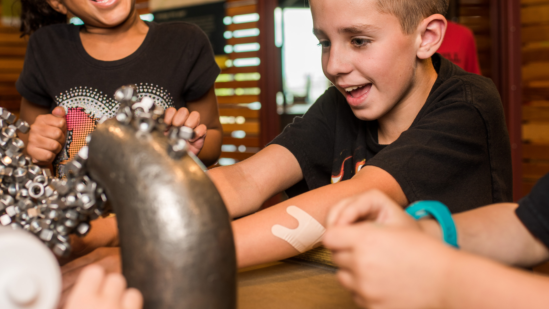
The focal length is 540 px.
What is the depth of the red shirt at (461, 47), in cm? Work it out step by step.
Endpoints: (437, 51), (479, 66)
Actual size ≈ 22.1 cm
Size in pixels = √((479 − 437)² + (66 − 51)²) = 45 px
Distance = focal length × actual size / size in pixels = 540 × 22.1 / 45 = 265.2 cm
